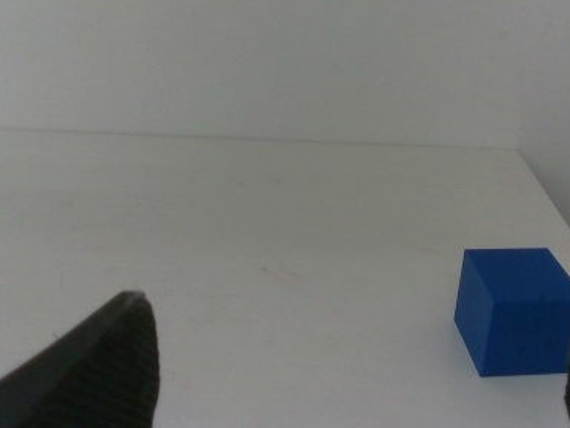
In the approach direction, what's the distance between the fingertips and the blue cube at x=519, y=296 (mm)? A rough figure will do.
Around 210 mm
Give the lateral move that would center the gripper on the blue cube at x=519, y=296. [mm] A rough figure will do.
90 mm right
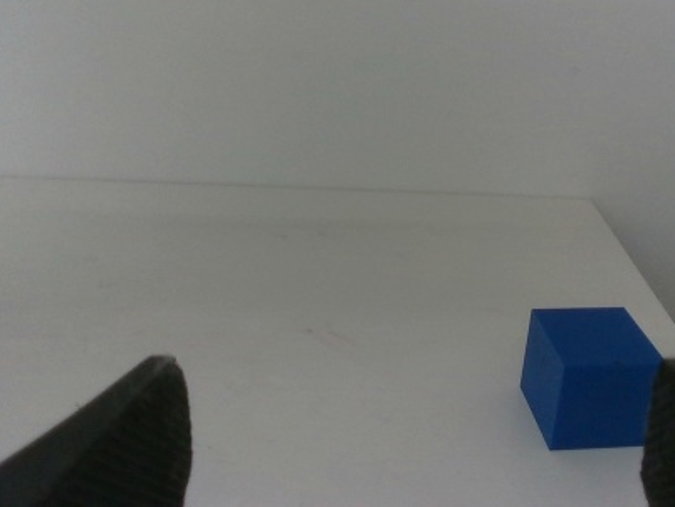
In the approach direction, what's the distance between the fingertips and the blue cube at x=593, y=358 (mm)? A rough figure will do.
Around 213 mm
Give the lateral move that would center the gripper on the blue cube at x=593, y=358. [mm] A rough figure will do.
92 mm right
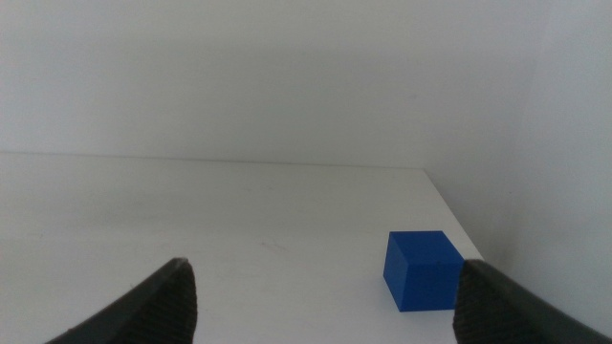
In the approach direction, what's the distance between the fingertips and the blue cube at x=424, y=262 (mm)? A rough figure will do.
Around 208 mm
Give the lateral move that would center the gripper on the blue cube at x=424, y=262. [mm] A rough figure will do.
89 mm right
